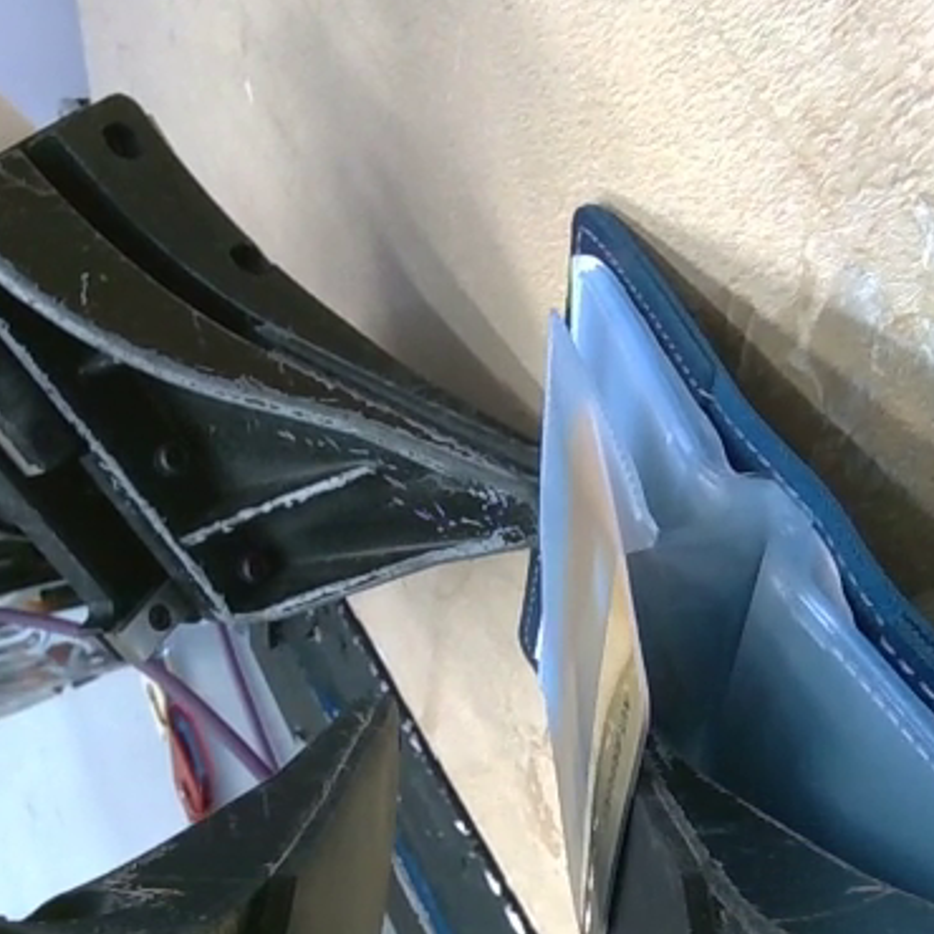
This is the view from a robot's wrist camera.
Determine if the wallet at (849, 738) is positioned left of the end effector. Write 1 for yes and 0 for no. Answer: 0
